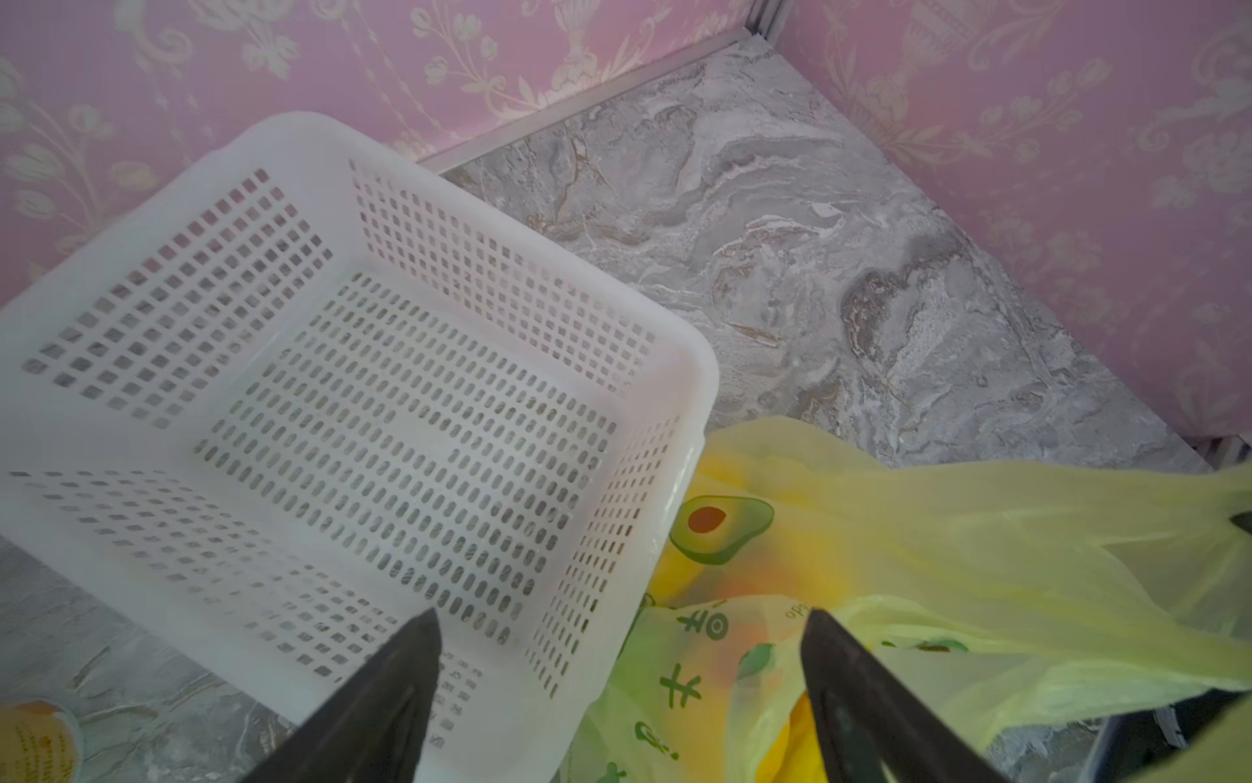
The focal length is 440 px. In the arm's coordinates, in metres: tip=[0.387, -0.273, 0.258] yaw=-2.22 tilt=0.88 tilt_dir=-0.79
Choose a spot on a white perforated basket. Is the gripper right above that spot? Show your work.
White perforated basket: at (345, 412)
Going straight down, the gripper lands at: (565, 605)
Gap right in the image ≈ -0.170 m
Gap up in the image ≈ 0.127 m
Image right, in the arm's axes = (cos(yaw), sin(yaw)) = (cos(-2.22), sin(-2.22)) = (-0.605, -0.797)
Image up, in the arm's axes = (-sin(yaw), cos(yaw)) = (0.797, -0.605)
Move = gap right × image right + gap up × image up = -0.170 × (-0.605, -0.797) + 0.127 × (0.797, -0.605) = (0.204, 0.059) m
Goal = tip + move = (0.387, -0.273) + (0.204, 0.059) = (0.591, -0.214) m
Distance to move = √(0.204² + 0.059²) = 0.212 m
Lined up (within 0.02 m)? 0.212 ≥ 0.02, so no
